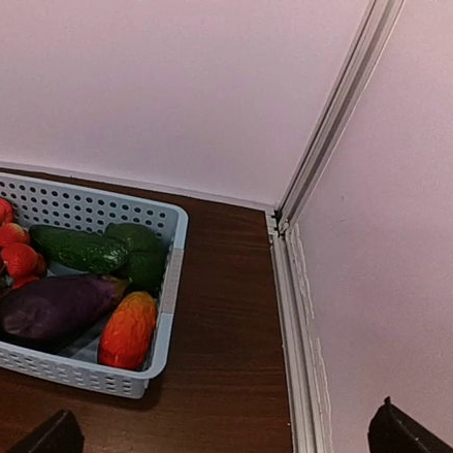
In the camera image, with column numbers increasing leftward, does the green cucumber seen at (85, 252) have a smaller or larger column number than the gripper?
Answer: larger
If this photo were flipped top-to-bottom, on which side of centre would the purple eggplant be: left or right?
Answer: left
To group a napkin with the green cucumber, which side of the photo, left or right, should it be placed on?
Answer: left
